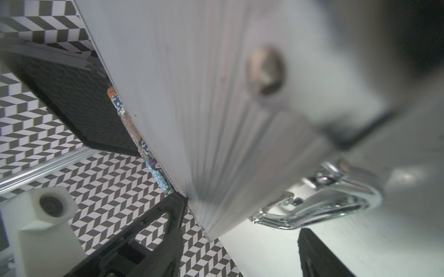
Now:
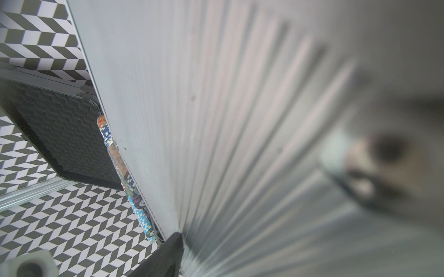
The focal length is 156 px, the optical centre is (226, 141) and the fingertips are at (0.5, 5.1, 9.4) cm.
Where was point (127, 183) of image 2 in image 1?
[142, 148]
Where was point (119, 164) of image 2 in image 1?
[133, 132]
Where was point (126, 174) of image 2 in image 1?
[140, 140]
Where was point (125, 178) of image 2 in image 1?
[140, 143]
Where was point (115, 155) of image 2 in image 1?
[128, 124]
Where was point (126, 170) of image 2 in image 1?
[139, 136]
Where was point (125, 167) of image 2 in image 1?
[139, 134]
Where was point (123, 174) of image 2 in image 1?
[137, 140]
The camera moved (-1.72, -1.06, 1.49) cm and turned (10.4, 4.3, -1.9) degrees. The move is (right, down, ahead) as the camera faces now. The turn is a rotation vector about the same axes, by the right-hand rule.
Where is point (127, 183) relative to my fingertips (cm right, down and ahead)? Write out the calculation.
In image 1: (142, 148)
Lens distortion: small, but non-square pixels can throw off triangulation
Depth by eye ≈ 25.8 cm
Right of the camera ≈ -16.5 cm
Down from the camera ≈ 6.5 cm
Offset = (right, down, depth) - fingertips = (-16.5, 6.5, 25.8) - (0.5, 5.1, 9.4) = (-17.0, 1.4, 16.4) cm
Between the fingers? no
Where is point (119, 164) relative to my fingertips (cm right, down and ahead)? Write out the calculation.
In image 1: (133, 132)
Lens distortion: small
With the camera's turn undone = (133, 132) rotated by (-10.4, -4.3, 1.9) degrees = (116, 157)
Shift in y = 157 - 164 = -7 px, too small to triangulate
Depth by eye ≈ 25.1 cm
Right of the camera ≈ -17.3 cm
Down from the camera ≈ 3.5 cm
Offset = (right, down, depth) - fingertips = (-17.3, 3.5, 25.1) - (0.5, 5.1, 9.4) = (-17.8, -1.6, 15.7) cm
Between the fingers? no
